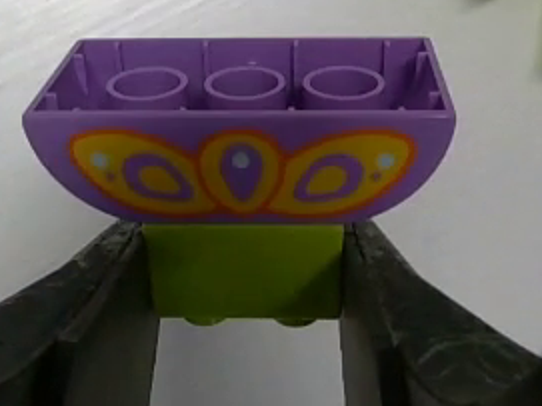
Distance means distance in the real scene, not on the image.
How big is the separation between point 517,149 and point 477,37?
0.040 meters

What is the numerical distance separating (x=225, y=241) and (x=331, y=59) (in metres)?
0.037

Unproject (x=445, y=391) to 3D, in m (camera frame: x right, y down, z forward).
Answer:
(0.015, 0.016, 0.068)

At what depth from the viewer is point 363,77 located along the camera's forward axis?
0.431 feet

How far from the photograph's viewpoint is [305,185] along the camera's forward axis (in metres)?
0.119

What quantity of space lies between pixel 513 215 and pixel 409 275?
16.7 cm

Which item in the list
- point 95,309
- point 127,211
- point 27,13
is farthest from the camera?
point 27,13

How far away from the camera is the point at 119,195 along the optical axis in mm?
123

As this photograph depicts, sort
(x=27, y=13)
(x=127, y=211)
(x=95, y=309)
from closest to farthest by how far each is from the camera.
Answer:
(x=95, y=309), (x=127, y=211), (x=27, y=13)

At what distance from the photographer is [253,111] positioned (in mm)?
115

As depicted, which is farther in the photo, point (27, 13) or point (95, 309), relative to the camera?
point (27, 13)

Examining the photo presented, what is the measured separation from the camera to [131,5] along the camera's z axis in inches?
9.08

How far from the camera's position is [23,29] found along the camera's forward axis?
226 millimetres

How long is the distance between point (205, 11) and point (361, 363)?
156 mm

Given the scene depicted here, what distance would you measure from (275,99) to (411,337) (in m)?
0.051

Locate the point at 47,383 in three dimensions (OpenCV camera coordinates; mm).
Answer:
(-22, 17, 78)

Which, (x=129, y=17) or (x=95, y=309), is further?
(x=129, y=17)

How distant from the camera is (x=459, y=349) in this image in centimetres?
8.3

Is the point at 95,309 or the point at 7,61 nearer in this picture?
the point at 95,309

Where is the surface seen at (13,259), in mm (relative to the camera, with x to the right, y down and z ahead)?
(-77, 16, 237)

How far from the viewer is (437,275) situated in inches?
10.31

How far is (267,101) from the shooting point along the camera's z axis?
0.123m

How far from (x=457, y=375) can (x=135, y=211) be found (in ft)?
0.215
